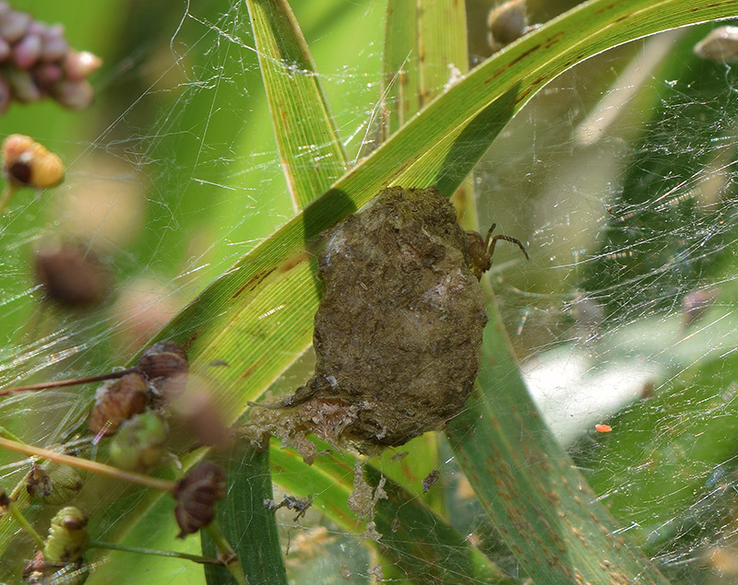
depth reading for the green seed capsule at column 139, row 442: 55 mm.
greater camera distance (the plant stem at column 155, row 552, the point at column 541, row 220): The point at column 541, row 220.
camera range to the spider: 75 mm.
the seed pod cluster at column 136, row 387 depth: 57 mm.
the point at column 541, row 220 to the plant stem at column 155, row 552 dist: 54 mm.
